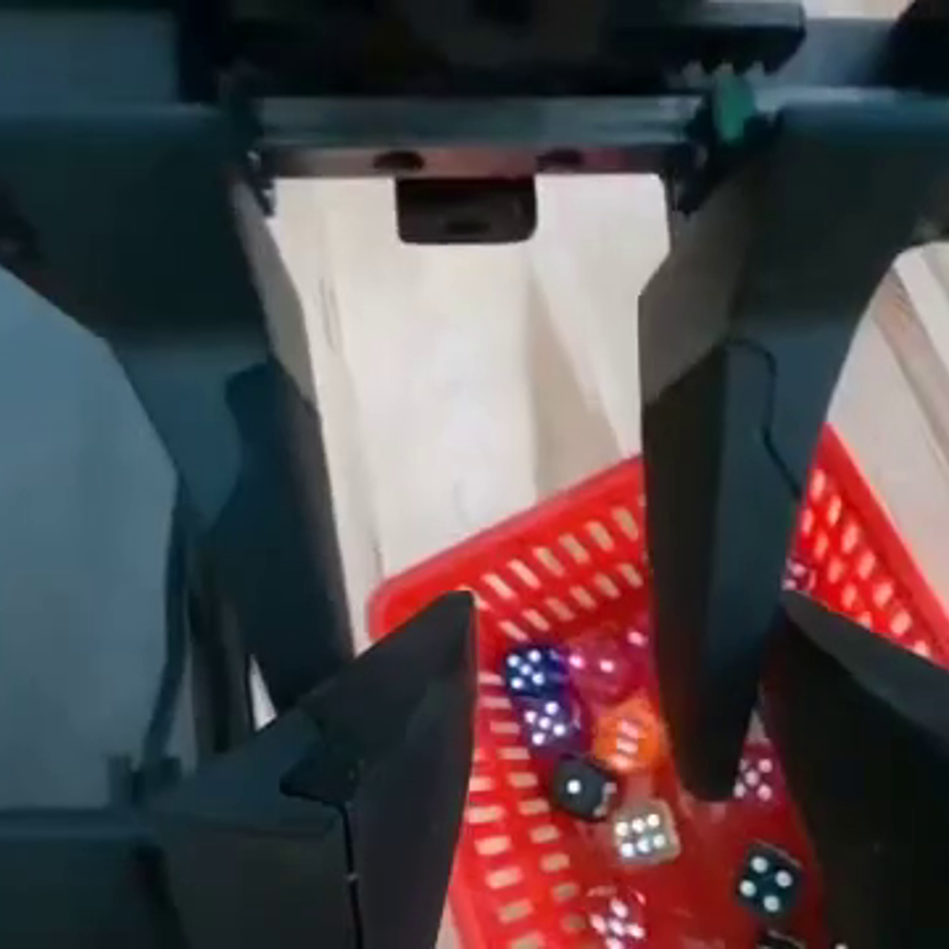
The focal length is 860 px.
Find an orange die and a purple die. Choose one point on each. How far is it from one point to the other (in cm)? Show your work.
Orange die: at (628, 747), depth ≈ 21.9 cm
Purple die: at (536, 662), depth ≈ 23.0 cm
Difference in the image plane ≈ 3.1 cm
Depth difference = 23.0 − 21.9 = 1.1 cm
Straight-line distance = √(difference in the image plane² + depth difference²) = √(3.1² + 1.1²) = 3.3 cm
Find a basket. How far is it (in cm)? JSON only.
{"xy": [552, 570], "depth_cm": 21.6}
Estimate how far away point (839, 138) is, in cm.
8.6
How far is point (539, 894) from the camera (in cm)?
19.8
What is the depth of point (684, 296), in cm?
11.1
